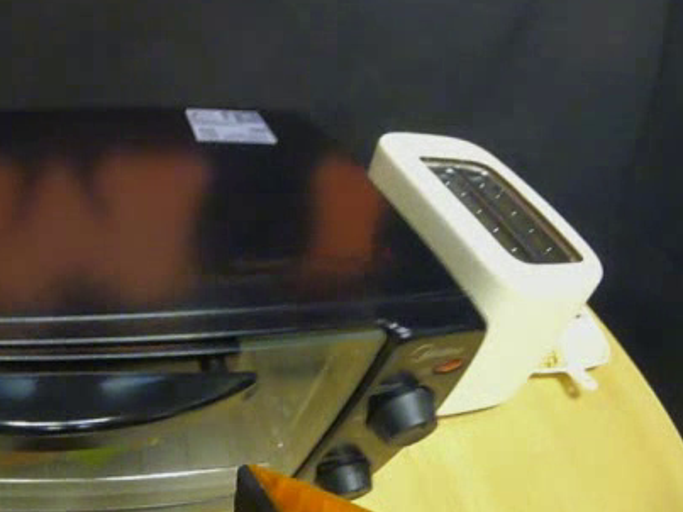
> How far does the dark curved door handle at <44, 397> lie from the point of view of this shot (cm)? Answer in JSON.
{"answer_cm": 14}
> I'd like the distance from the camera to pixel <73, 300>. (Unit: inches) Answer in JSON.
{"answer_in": 7}
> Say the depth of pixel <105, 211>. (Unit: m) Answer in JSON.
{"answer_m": 0.21}
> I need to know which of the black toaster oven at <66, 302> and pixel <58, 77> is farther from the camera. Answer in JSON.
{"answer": "pixel <58, 77>"}
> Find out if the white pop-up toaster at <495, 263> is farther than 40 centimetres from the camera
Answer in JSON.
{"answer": false}
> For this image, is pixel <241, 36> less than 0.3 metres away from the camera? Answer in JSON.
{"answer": false}
